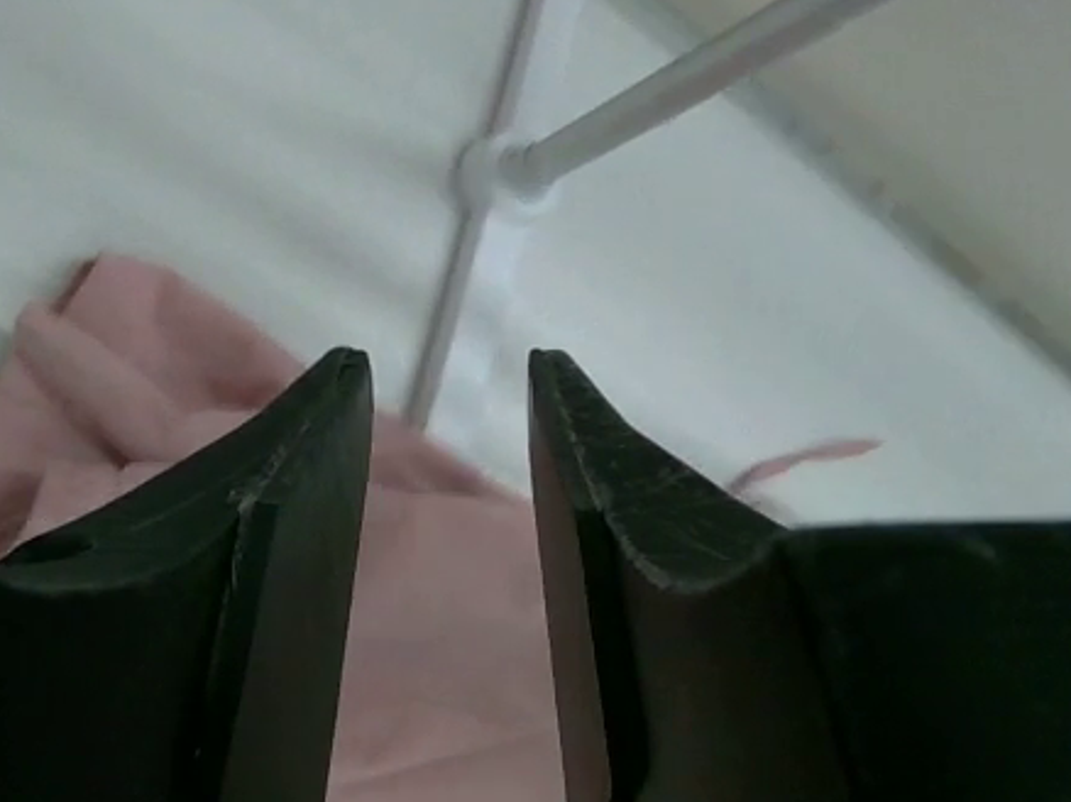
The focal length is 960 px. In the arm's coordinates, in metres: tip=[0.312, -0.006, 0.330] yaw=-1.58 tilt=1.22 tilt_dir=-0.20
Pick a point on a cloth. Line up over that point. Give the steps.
Cloth: pixel (138, 370)
Spot straight below the gripper: (134, 476)
Gap right in the image ~ -0.006 m
Gap up in the image ~ 0.044 m
Image right, in the arm's axes = (cos(yaw), sin(yaw)) = (cos(-1.58), sin(-1.58)) = (-0.009, -1.000)
Image up, in the arm's axes = (-sin(yaw), cos(yaw)) = (1.000, -0.009)
Move = gap right * image right + gap up * image up = -0.006 * (-0.009, -1.000) + 0.044 * (1.000, -0.009) = (0.044, 0.006) m
New position = tip + move = (0.312, -0.006) + (0.044, 0.006) = (0.356, 0.000) m
Distance to move = sqrt(0.044**2 + 0.006**2) = 0.044 m
Lined up before the move (within 0.02 m)? 0.044 >= 0.02, so no
